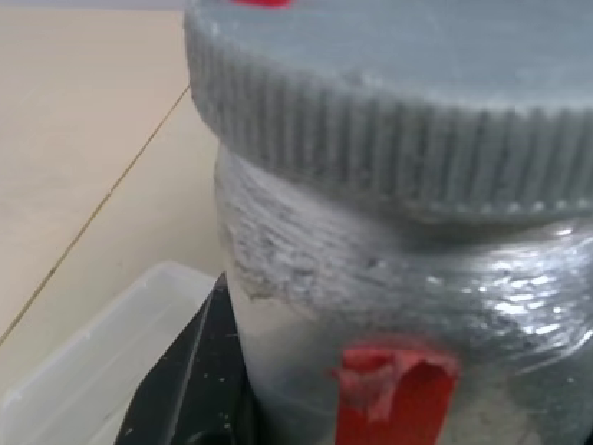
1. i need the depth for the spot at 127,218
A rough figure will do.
36 cm
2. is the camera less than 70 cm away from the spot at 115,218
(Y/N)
Y
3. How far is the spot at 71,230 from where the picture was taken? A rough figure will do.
36 cm
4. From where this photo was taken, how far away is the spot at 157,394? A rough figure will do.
6 cm
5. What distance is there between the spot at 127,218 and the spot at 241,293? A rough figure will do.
32 cm
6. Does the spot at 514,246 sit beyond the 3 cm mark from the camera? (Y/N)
Y
